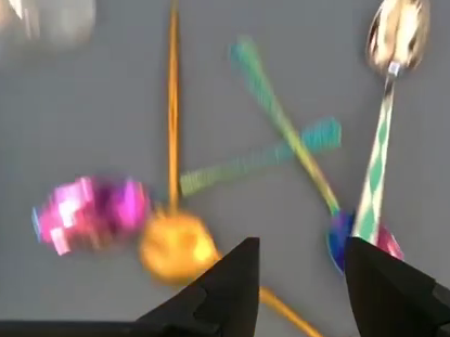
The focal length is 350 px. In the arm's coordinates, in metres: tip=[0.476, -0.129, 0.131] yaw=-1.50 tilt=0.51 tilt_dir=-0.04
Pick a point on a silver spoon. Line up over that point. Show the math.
Silver spoon: at (395, 35)
Going straight down, the gripper lands at: (273, 248)
Offset right in the picture ≈ 0.085 m
Offset up in the picture ≈ 0.146 m
Picture right, in the arm's axes = (cos(yaw), sin(yaw)) = (cos(-1.50), sin(-1.50)) = (0.071, -0.997)
Picture up, in the arm's axes = (-sin(yaw), cos(yaw)) = (0.997, 0.071)
Move = offset right × picture right + offset up × picture up = 0.085 × (0.071, -0.997) + 0.146 × (0.997, 0.071) = (0.152, -0.074) m
Target = tip + move = (0.476, -0.129) + (0.152, -0.074) = (0.628, -0.203) m
Length of the move = √(0.152² + (-0.074)²) = 0.169 m
Lined up before moving (within 0.02 m)? 0.169 ≥ 0.02, so no
